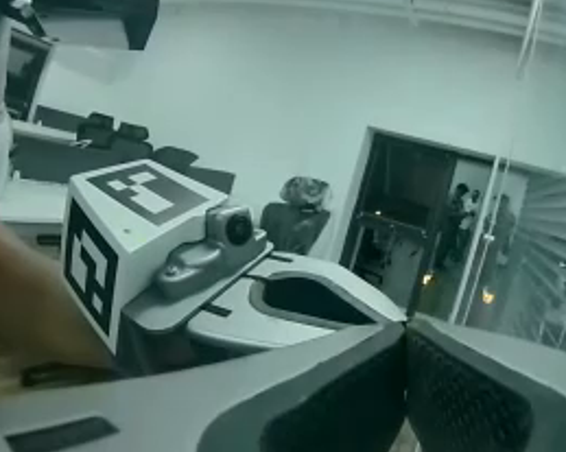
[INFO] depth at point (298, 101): 11 feet
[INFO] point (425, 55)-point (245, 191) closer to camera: Point (425, 55)
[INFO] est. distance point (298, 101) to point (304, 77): 1 foot
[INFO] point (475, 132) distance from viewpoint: 8 feet
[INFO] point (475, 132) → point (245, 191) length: 8 feet
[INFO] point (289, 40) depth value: 11 feet
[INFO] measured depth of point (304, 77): 11 feet
